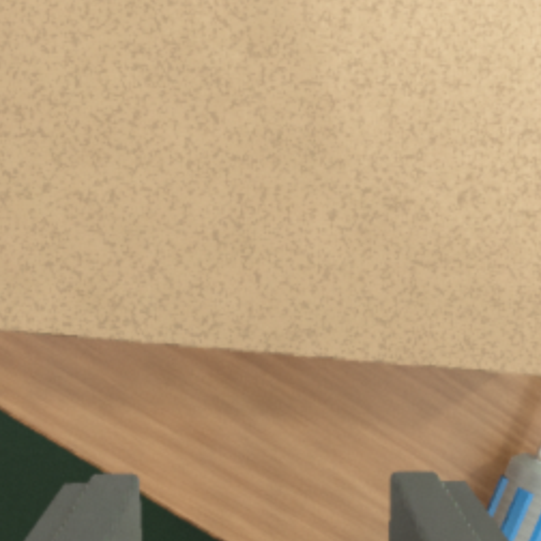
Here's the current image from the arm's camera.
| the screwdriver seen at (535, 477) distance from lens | 21.6 cm. |
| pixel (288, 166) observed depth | 18.5 cm. |
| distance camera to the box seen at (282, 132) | 18.4 cm. |
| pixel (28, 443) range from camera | 83.3 cm. |
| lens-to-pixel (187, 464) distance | 22.7 cm. |
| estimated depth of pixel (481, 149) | 18.8 cm. |
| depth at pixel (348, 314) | 18.8 cm. |
